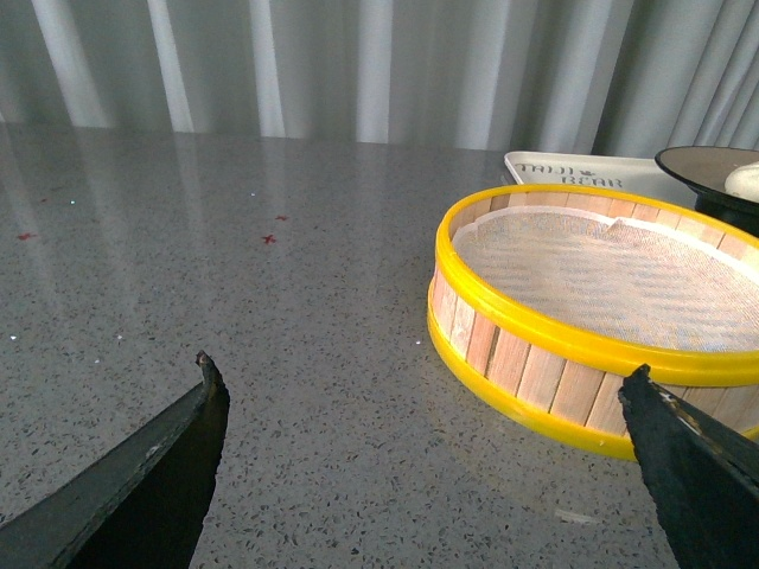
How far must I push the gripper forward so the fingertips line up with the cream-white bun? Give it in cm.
Roughly 32.1 centimetres.

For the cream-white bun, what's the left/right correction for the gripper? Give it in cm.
Right: 30.7 centimetres.

